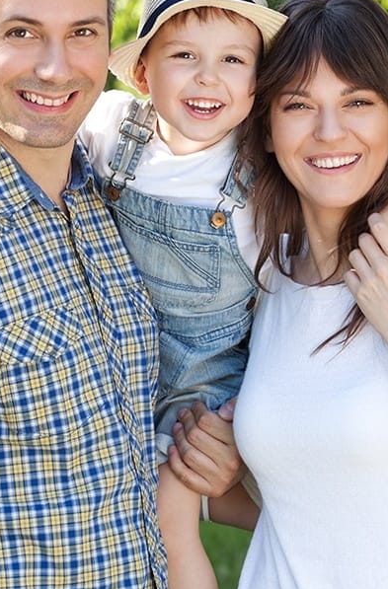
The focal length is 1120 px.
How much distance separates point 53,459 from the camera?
258 centimetres

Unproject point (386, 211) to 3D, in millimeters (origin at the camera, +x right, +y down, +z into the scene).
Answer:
(500, -215, 2906)

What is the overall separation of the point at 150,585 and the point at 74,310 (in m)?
0.69

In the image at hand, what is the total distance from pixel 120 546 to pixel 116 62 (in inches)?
55.5

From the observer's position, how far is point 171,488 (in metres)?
3.13

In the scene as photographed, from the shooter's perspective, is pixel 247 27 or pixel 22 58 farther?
pixel 247 27

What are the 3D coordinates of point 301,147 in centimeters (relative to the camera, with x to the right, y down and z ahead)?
(28, -39, 293)

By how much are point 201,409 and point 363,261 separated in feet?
2.21

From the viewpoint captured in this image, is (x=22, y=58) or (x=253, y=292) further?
(x=253, y=292)

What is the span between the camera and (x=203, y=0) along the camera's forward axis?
307 centimetres

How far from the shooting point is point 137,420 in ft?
9.07

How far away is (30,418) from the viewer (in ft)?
8.36

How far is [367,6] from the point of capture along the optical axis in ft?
9.59

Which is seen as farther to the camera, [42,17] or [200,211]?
[200,211]

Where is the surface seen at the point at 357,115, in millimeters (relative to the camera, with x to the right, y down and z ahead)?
(419, -457, 2852)

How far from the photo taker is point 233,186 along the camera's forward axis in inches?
125

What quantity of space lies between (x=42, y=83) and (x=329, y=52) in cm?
75

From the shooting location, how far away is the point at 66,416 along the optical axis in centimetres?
259

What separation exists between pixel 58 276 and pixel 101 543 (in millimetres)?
633

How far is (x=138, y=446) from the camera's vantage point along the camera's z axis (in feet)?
8.96

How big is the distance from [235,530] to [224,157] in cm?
370
